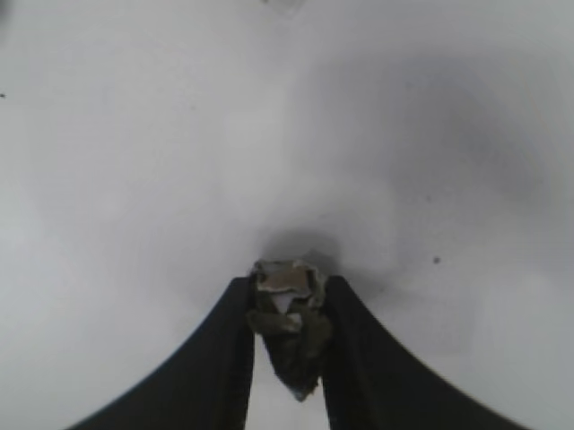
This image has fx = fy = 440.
Measured from the camera, the surface at <389, 246> is 0.12 m away.
From the surface at <345, 395> to the surface at <549, 339> it is 0.08 m.
As for the surface at <66, 108> and the surface at <345, 395>, the farther away is the surface at <66, 108>.
In this image, the depth of the surface at <246, 253> is roughly 0.13 m.
